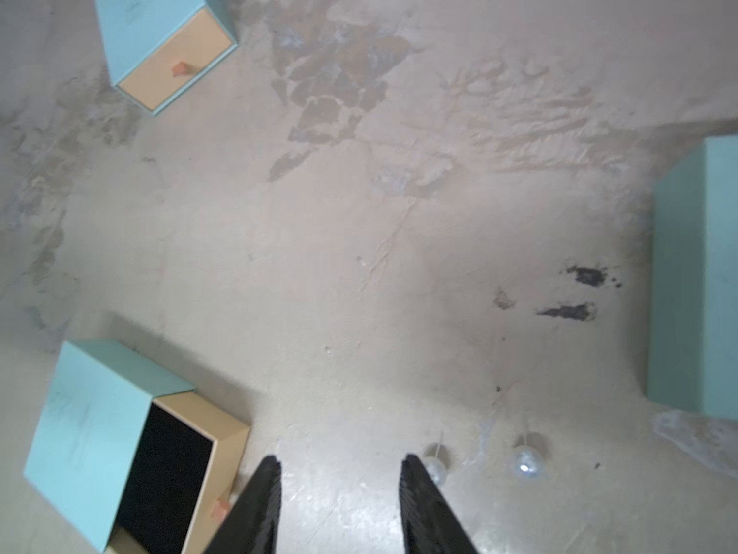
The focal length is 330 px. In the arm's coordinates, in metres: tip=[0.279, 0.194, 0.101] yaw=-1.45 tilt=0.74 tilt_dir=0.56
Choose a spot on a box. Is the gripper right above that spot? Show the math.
Box: pixel (136, 452)
Where the gripper would land: (401, 427)
Gap right in the picture ≈ -0.157 m
Gap up in the picture ≈ -0.020 m
Picture right, in the arm's axes = (cos(yaw), sin(yaw)) = (cos(-1.45), sin(-1.45)) = (0.121, -0.993)
Picture up, in the arm's axes = (-sin(yaw), cos(yaw)) = (0.993, 0.121)
Move = gap right * picture right + gap up * picture up = -0.157 * (0.121, -0.993) + (-0.020) * (0.993, 0.121) = (-0.039, 0.153) m
Goal = tip + move = (0.279, 0.194) + (-0.039, 0.153) = (0.240, 0.347) m
Length of the move = sqrt((-0.039)^2 + 0.153^2) = 0.158 m
Lined up (within 0.02 m)? 0.158 >= 0.02, so no
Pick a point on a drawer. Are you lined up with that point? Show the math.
Drawer: pixel (195, 46)
Where the gripper would land: (401, 427)
Gap right in the picture ≈ -0.142 m
Gap up in the picture ≈ 0.245 m
Picture right, in the arm's axes = (cos(yaw), sin(yaw)) = (cos(-1.45), sin(-1.45)) = (0.121, -0.993)
Picture up, in the arm's axes = (-sin(yaw), cos(yaw)) = (0.993, 0.121)
Move = gap right * picture right + gap up * picture up = -0.142 * (0.121, -0.993) + 0.245 * (0.993, 0.121) = (0.226, 0.171) m
Goal = tip + move = (0.279, 0.194) + (0.226, 0.171) = (0.505, 0.365) m
Length of the move = sqrt(0.226^2 + 0.171^2) = 0.283 m
Lined up (within 0.02 m)? 0.283 >= 0.02, so no
